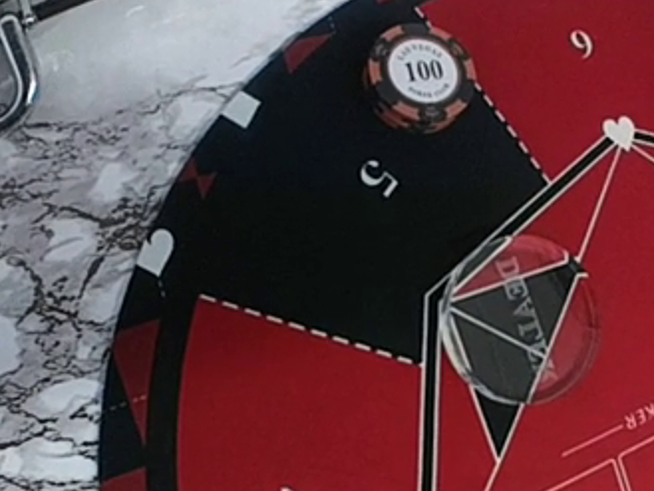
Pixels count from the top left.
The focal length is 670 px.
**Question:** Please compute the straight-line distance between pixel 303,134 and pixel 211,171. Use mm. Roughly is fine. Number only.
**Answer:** 35

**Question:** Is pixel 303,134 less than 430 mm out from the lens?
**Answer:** Yes

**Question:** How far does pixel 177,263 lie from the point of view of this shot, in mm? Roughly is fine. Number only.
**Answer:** 219

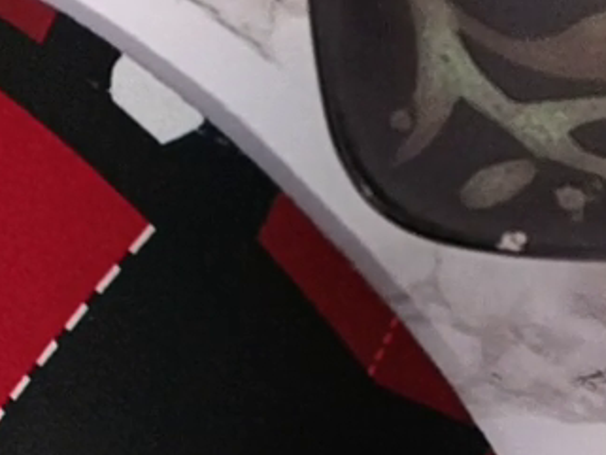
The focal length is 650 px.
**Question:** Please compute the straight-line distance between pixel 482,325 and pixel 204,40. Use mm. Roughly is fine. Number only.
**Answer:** 57

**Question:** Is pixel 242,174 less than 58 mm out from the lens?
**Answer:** No

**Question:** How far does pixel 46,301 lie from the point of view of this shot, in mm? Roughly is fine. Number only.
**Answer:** 90

